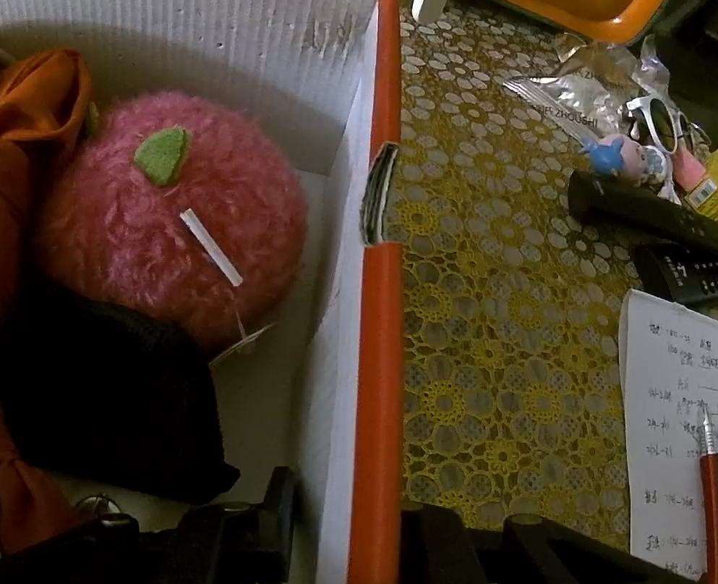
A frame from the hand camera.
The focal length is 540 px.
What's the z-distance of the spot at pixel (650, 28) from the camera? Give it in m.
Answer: Around 0.382 m
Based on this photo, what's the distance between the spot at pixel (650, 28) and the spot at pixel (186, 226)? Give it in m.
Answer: Around 0.442 m
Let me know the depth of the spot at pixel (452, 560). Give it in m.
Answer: Around 0.070 m
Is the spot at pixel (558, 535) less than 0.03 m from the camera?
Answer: No
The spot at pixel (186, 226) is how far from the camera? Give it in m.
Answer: Around 0.139 m
